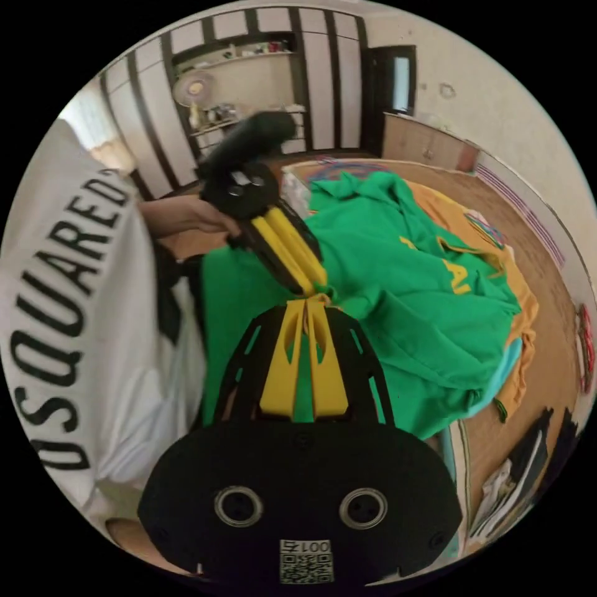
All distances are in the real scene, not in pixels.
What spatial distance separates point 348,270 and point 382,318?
0.120m

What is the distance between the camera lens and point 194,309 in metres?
0.254

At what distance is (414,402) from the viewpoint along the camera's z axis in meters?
0.218

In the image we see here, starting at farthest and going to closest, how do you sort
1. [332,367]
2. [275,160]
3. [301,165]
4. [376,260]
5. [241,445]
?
[275,160]
[301,165]
[376,260]
[332,367]
[241,445]

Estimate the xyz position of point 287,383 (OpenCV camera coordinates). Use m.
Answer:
(-0.006, 0.033, 0.067)

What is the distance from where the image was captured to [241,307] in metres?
0.273

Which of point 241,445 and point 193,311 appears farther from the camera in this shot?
point 193,311

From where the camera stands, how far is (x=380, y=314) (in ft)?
0.886

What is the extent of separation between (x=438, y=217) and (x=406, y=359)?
1.675 feet

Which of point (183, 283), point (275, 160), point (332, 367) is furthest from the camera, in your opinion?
point (275, 160)

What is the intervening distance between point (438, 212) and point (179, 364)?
0.760 meters

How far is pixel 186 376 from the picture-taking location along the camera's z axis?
0.188m

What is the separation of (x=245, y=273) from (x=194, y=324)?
123 millimetres

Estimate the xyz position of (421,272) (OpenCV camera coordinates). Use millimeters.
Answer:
(246, -60, 305)

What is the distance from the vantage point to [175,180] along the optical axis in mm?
2058

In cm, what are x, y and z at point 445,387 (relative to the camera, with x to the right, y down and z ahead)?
(24.4, 14.4, 21.2)

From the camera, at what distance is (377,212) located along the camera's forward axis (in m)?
0.383

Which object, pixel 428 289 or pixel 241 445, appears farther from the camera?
pixel 428 289

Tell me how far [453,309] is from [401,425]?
22.6cm

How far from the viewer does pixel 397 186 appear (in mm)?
381

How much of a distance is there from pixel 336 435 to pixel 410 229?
1.576 ft

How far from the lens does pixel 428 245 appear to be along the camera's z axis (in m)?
0.336
